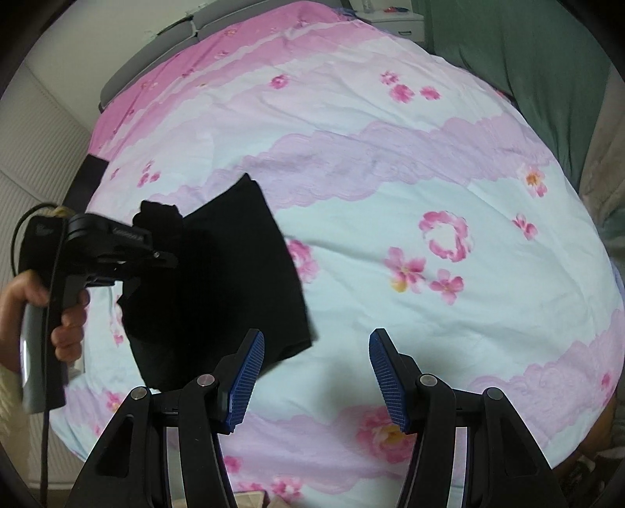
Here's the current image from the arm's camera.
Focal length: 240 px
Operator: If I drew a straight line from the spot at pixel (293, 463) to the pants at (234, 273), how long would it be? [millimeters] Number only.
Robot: 252
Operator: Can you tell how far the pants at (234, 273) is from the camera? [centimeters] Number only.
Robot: 29.6
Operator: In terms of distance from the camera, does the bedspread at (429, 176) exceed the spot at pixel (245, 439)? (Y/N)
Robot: Y
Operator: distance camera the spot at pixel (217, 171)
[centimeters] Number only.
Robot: 38.1
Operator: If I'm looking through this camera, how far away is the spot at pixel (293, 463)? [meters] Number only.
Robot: 0.224
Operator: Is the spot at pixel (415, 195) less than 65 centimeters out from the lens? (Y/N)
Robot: Y
